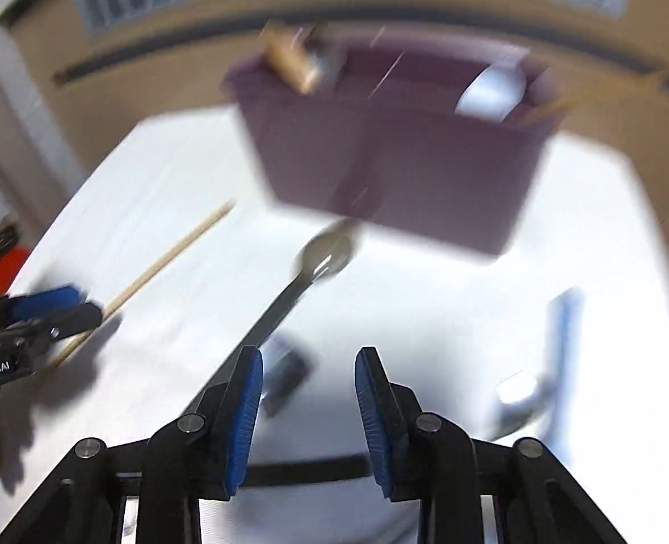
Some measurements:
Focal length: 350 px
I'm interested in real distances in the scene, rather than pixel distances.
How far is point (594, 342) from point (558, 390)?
My estimate is 4.5 centimetres.
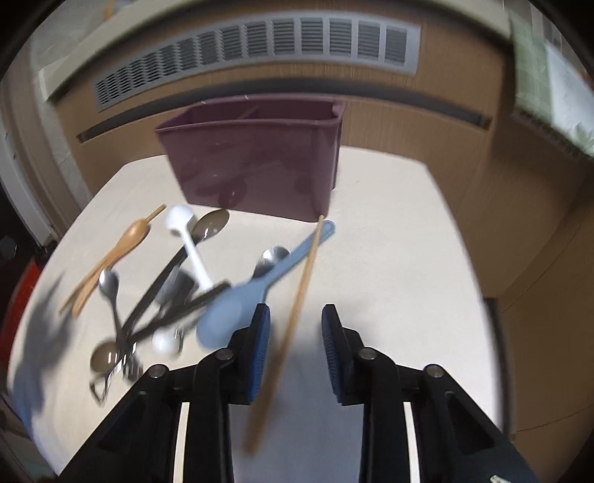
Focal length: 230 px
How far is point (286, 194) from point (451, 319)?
My estimate is 18.7 centimetres.
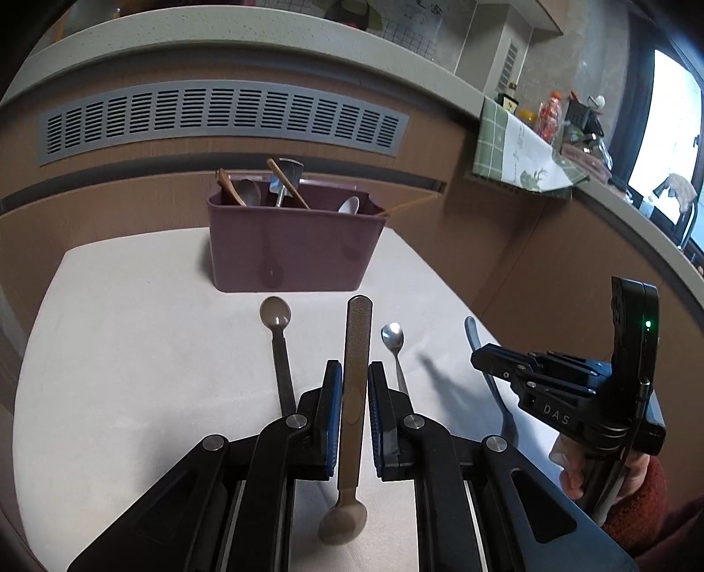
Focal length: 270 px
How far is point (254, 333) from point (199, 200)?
My estimate is 23.4 centimetres.
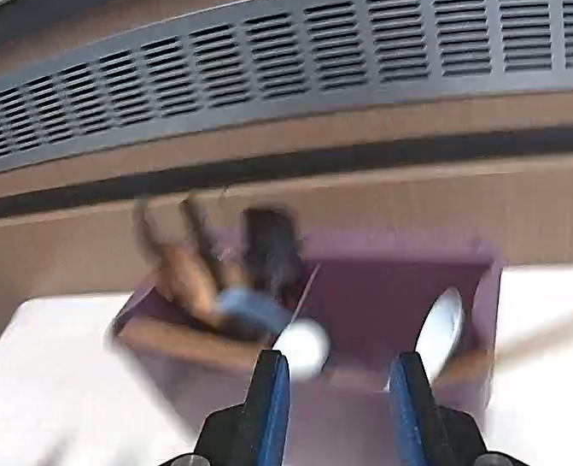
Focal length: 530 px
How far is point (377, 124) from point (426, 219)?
My estimate is 7.8 centimetres.
